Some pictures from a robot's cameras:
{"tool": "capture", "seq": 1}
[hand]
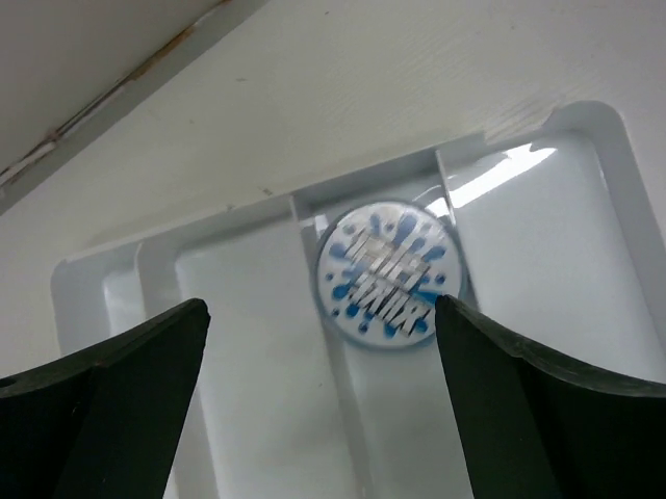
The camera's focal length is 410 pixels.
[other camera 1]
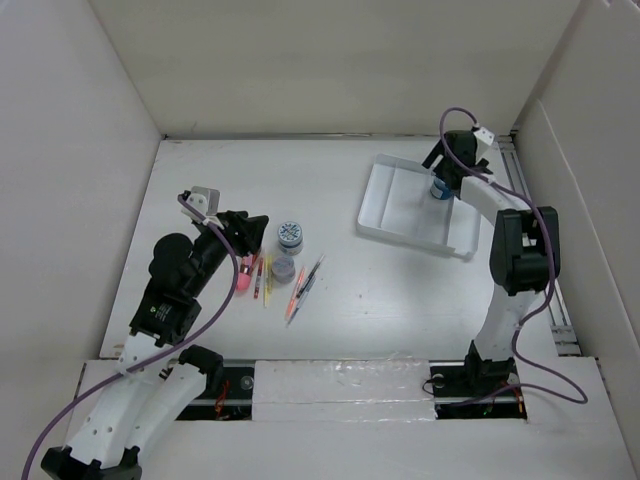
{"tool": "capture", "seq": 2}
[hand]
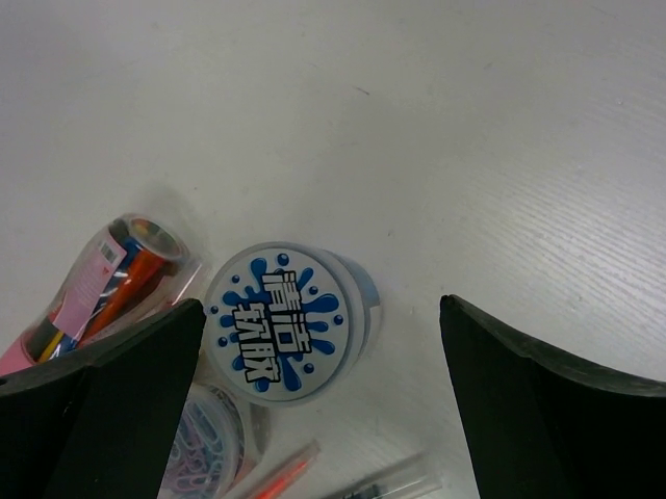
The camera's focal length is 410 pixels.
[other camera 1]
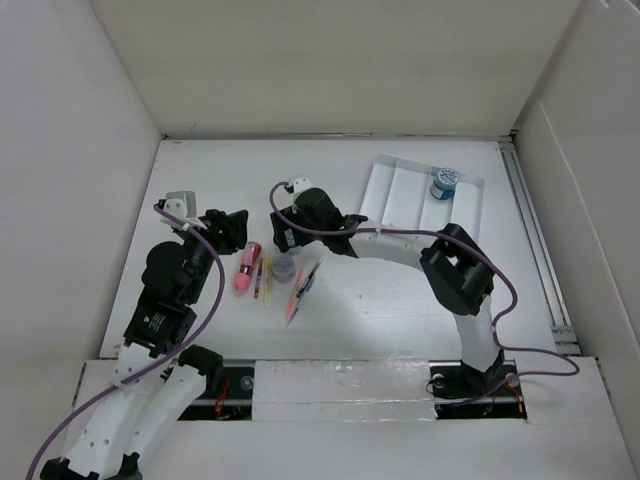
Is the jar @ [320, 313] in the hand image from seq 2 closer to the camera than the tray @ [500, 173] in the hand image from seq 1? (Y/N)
Y.

